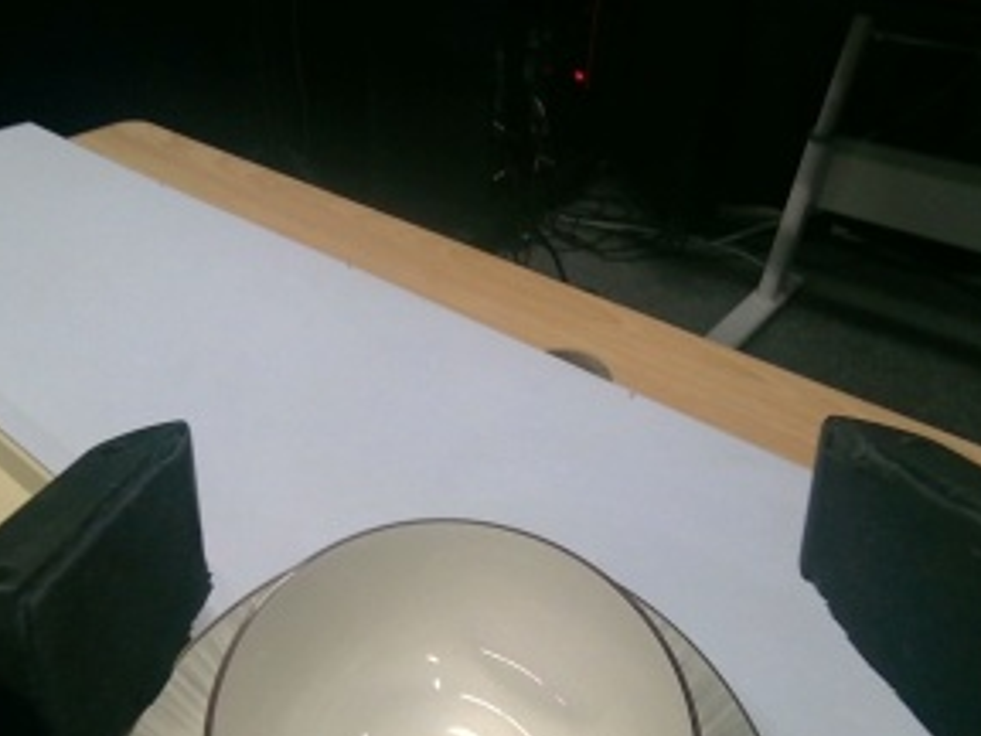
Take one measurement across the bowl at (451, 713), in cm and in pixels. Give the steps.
Real size ≈ 11.3 cm
Edges: (223, 667), (679, 667)
Size in the image = 679 - 223 = 456 px
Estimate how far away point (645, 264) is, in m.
1.92
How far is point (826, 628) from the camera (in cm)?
27.2
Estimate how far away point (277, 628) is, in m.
0.20
